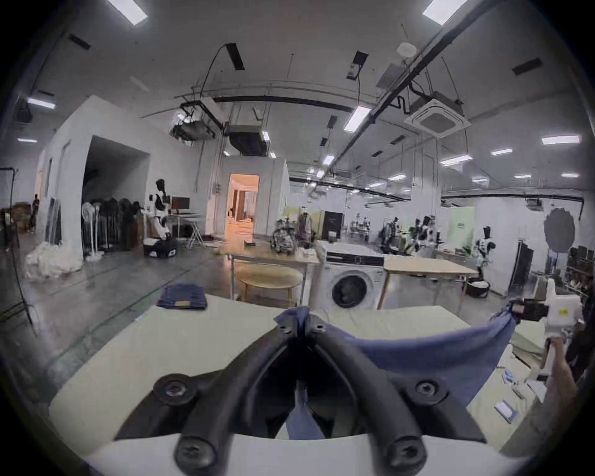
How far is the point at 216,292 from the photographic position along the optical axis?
6.890 feet

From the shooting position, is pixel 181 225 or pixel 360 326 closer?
pixel 360 326

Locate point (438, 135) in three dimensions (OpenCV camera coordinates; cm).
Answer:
(305.6, -225.1, 260.1)

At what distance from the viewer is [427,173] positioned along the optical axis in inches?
217.64

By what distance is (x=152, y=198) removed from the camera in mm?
2578

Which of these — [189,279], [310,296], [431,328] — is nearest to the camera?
[431,328]

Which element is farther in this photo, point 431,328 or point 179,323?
point 431,328

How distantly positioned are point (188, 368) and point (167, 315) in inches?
13.40

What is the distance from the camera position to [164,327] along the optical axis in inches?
21.65

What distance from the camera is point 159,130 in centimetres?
321.6

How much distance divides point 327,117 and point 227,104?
153.56 inches

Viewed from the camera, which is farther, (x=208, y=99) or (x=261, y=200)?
(x=261, y=200)

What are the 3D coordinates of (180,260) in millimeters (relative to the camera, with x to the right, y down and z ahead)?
(-2379, 434, 3056)

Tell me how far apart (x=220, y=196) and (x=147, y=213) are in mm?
3668

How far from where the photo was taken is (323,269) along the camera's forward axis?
152.0 centimetres

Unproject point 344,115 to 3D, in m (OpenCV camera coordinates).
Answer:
(1.829, -4.822, 5.712)

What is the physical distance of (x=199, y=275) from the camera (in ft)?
8.372

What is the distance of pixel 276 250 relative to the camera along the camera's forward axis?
5.605 ft

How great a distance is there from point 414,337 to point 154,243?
154.75 inches

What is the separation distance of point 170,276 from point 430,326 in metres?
3.154

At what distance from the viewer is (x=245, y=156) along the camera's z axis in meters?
5.997

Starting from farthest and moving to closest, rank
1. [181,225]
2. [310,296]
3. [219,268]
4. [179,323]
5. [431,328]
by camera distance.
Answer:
[181,225], [219,268], [310,296], [431,328], [179,323]

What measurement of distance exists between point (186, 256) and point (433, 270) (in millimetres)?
4336
